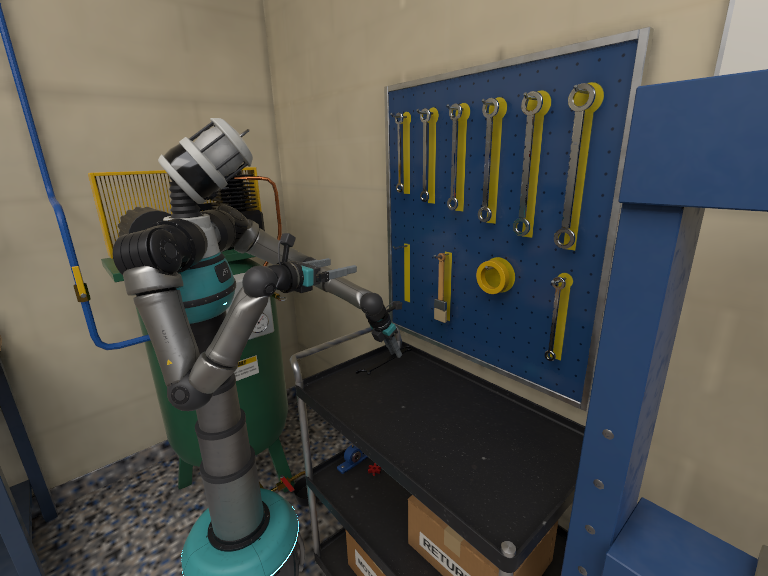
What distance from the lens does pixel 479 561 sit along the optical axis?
2.909ft

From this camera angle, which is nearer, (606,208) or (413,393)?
(606,208)

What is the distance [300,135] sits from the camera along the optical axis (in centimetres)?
195.5

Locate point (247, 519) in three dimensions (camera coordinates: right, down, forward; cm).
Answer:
(-42.1, 71.3, 120.4)

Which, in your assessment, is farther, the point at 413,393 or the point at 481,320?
the point at 481,320

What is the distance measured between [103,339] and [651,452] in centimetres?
216.4

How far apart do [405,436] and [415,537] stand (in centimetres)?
30.4

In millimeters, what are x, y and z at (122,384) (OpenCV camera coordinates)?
(-1280, 472, 1912)

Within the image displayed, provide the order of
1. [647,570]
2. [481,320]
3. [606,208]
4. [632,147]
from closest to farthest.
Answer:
1. [632,147]
2. [647,570]
3. [606,208]
4. [481,320]

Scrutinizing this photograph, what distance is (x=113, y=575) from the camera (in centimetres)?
153.0

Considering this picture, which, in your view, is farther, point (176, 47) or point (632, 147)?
point (176, 47)

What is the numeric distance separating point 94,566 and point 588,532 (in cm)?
188.6

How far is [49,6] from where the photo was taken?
146.4cm

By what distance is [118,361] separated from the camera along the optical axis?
1878 millimetres

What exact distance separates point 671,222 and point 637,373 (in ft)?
0.717

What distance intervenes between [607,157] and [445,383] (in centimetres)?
75.7

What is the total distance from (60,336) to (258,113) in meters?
1.399

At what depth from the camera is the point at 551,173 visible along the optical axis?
1032mm

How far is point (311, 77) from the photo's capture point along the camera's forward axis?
1.776m

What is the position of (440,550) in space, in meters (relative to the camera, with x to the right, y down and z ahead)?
(0.143, 0.663, 0.986)

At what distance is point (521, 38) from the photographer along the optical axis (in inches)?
40.67

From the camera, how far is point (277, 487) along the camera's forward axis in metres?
1.721

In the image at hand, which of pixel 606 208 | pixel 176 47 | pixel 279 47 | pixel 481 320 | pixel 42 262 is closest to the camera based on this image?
pixel 606 208
